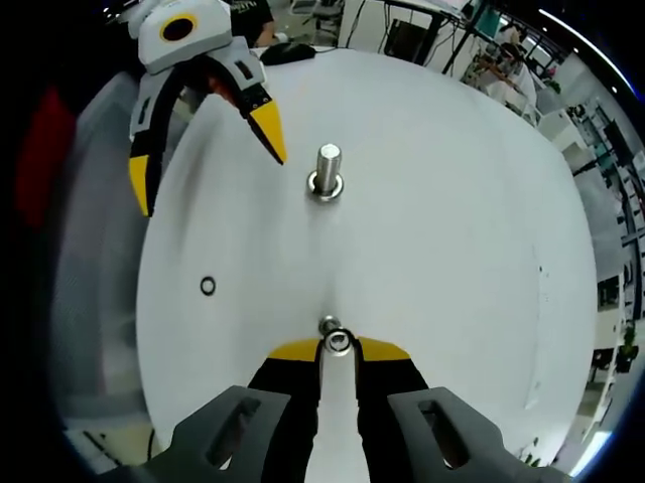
1. How far off is the point at (432, 297) from whoever took this picture? A rough figure will do. Reply in plain English.
About 20 centimeters from the camera.
2. How much distance separates the camera from the point at (449, 348)? A rough figure will do. Reply in plain English.
Around 19 centimeters.
3. What's the z-distance of the point at (310, 214) from the camera? A rough figure will do. Reply in plain English.
About 21 centimeters.
4. Find the distance between the point at (250, 150) and the camera. A rough figure will do. Reply in plain English.
The depth is 23 centimeters.
5. Estimate the distance from the camera to the point at (198, 231). A rough figure will do. Reply in plain English.
Maybe 20 centimeters.
